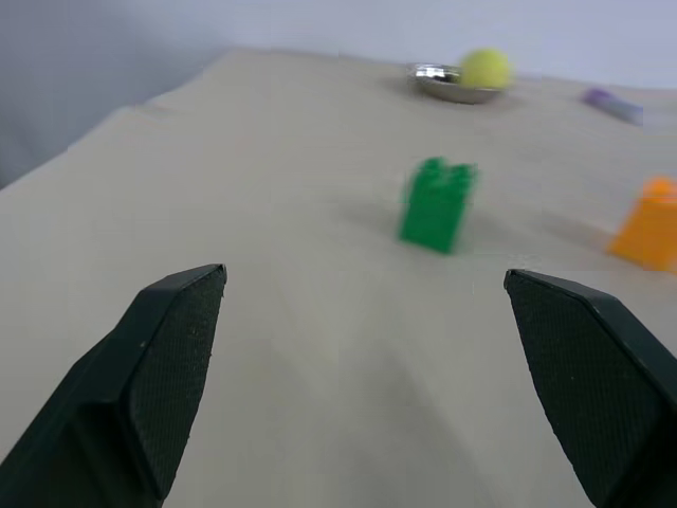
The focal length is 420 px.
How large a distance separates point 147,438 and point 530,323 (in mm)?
79

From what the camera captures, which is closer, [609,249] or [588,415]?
[588,415]

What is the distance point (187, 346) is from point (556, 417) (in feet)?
0.24

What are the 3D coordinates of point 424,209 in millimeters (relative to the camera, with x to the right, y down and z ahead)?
(50, -27, 244)

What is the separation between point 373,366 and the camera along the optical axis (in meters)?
0.17

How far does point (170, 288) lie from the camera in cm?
7.7

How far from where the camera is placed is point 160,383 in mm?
67

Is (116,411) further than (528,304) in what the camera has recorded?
No

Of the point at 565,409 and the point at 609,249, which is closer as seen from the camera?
the point at 565,409

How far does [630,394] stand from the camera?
6.3 cm

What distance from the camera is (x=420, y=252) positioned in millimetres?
255

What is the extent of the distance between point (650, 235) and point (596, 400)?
226 mm

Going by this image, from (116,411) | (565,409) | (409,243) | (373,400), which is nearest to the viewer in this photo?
(116,411)

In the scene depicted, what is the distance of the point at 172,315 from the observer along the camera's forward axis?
7.2cm

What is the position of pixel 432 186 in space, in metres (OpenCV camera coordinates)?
(0.052, -0.039, 0.235)

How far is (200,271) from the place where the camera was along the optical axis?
0.312 ft

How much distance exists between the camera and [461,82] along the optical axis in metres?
0.56

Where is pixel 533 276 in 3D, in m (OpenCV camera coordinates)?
(0.043, 0.005, 0.092)

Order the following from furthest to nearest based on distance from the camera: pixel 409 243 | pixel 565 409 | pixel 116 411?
pixel 409 243, pixel 565 409, pixel 116 411

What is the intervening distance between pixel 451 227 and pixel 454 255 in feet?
0.07

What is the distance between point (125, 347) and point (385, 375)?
4.81 inches

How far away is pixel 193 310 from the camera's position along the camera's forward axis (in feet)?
0.27

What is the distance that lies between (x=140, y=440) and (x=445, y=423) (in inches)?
4.56
